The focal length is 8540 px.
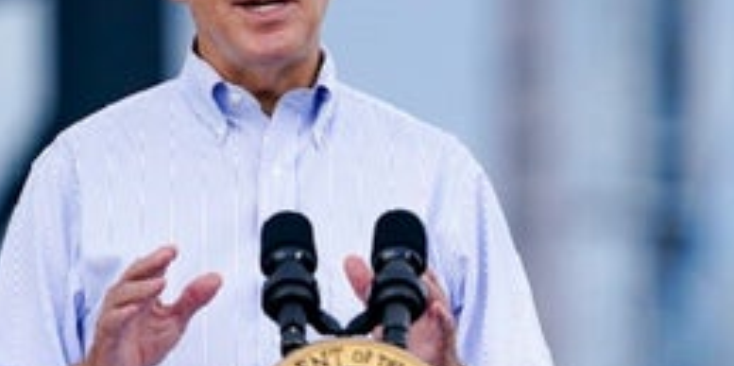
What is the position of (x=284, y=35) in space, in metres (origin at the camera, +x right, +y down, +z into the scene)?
(-0.09, -0.16, 9.54)

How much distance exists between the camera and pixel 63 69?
40099 millimetres

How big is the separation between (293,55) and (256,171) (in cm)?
16

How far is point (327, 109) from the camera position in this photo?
976 centimetres

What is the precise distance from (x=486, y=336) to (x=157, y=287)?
890mm

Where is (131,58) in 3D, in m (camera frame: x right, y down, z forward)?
(-1.02, -0.54, 37.18)

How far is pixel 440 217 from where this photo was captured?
973 centimetres

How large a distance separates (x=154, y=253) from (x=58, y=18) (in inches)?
1285

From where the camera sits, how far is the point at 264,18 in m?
9.54

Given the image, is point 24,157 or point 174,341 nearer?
point 174,341

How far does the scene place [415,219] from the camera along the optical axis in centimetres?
902

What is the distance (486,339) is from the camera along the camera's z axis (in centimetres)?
973

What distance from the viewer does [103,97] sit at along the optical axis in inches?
1489

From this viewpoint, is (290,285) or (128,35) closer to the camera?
(290,285)

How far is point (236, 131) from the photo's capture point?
32.0 ft

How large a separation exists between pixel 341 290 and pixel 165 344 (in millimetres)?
405

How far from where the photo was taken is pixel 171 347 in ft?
30.1

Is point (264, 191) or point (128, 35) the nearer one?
point (264, 191)

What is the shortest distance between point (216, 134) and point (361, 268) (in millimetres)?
630

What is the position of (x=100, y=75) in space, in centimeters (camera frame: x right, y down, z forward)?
(-118, -48, 3778)

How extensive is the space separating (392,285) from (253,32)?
2.37 feet
